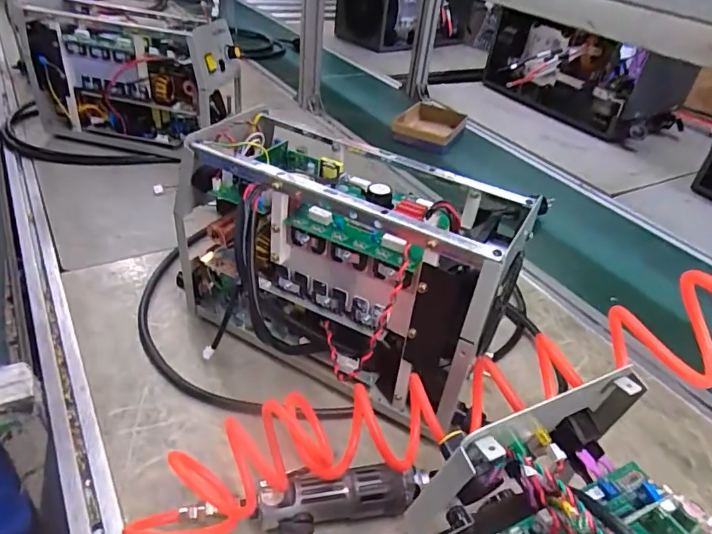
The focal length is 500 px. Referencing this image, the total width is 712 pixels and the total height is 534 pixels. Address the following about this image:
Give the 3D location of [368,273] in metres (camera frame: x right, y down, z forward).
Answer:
(0.012, 0.006, 0.476)

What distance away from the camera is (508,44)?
1504mm

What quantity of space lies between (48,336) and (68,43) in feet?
2.066

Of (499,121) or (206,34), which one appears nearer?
(206,34)

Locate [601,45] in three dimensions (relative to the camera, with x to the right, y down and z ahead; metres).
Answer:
(0.635, -0.573, 1.300)

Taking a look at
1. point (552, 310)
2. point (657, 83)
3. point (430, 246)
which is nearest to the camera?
point (430, 246)

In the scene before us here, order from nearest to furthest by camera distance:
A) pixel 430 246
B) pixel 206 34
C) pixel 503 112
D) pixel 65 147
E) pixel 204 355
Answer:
pixel 430 246 → pixel 204 355 → pixel 206 34 → pixel 65 147 → pixel 503 112

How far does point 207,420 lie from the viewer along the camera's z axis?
0.524m

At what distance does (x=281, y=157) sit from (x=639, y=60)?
1276 mm

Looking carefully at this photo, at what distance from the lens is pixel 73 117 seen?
101.9 centimetres

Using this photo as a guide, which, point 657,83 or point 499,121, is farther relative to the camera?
point 499,121

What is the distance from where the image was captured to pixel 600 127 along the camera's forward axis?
142.9 centimetres

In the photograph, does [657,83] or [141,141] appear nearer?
[141,141]

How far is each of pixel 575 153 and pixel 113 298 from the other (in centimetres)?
117.8

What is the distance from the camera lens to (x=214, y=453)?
489mm

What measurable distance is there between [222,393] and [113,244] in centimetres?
36.4

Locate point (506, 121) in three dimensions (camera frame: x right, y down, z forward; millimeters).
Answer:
(453, -437, 1514)

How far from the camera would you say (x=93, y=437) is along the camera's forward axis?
0.486m

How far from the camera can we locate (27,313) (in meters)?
0.614

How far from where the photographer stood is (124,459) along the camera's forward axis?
477mm

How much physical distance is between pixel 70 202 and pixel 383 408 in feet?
2.185

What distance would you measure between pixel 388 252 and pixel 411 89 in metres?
1.068

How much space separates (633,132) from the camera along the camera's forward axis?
126.2 cm
